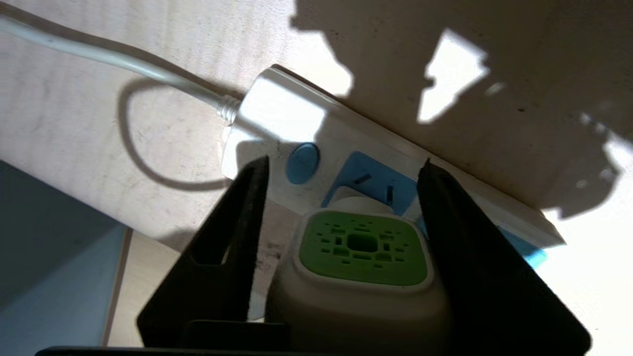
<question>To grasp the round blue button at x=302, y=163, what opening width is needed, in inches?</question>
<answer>0.5 in</answer>
